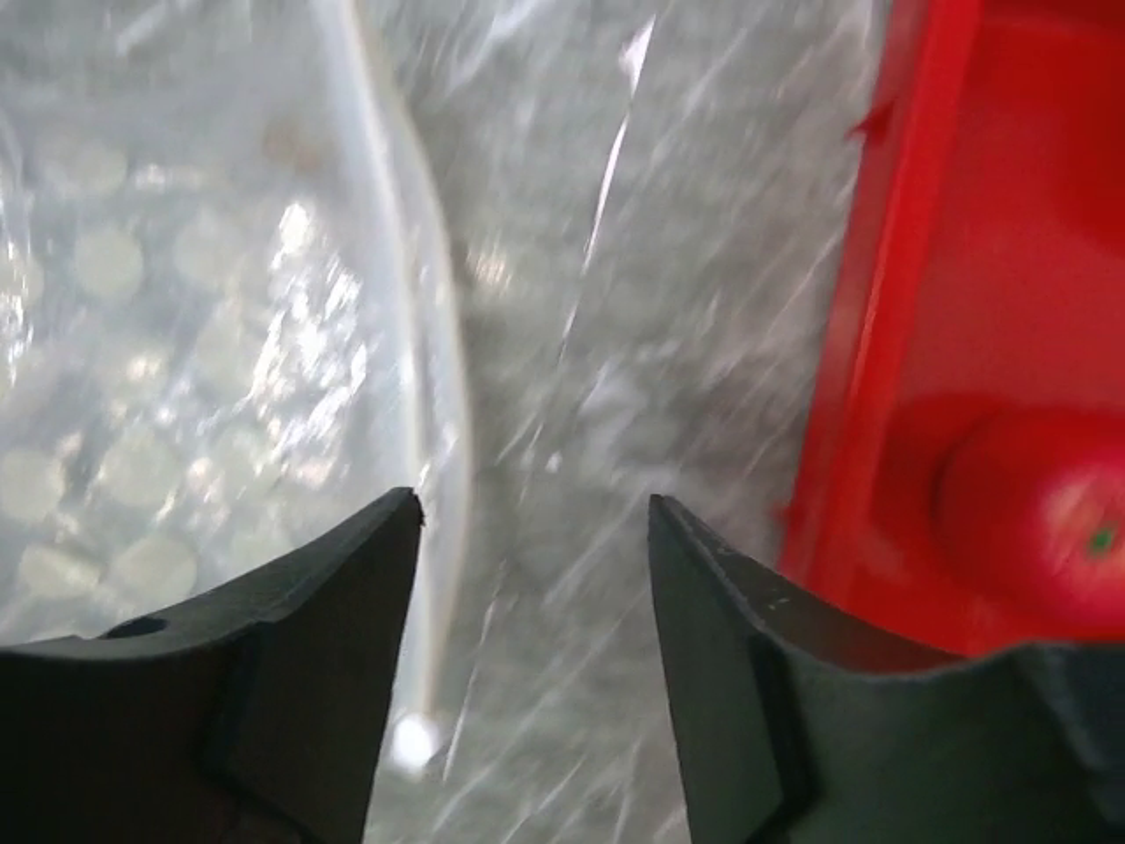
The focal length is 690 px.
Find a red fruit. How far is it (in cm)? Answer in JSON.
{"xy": [1029, 517], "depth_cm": 21.8}
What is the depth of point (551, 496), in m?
0.282
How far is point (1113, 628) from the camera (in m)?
0.228
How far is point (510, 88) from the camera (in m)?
0.262
